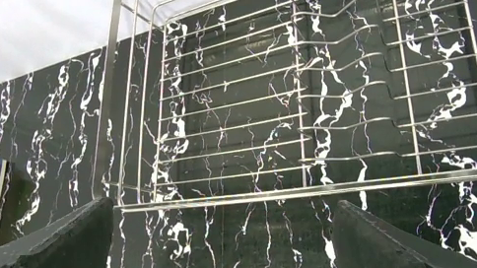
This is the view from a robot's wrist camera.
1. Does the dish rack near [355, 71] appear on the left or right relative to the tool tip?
right
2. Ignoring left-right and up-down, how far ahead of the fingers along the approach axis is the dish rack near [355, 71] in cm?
27.3
